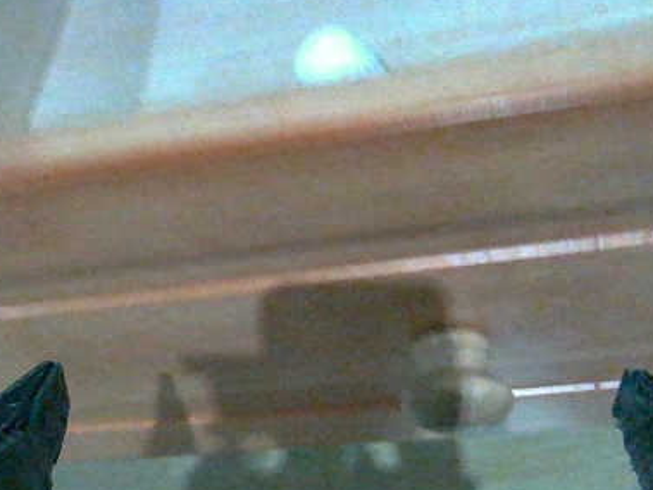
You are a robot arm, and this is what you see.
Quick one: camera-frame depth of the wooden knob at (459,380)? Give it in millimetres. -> 156 millimetres
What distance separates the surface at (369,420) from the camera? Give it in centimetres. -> 20.2 centimetres
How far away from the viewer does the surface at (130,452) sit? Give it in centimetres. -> 22.9 centimetres
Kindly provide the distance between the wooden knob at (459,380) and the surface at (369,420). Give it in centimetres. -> 5.4 centimetres
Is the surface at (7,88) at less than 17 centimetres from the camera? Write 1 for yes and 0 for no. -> 0
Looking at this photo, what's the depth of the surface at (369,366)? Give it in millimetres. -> 175 millimetres
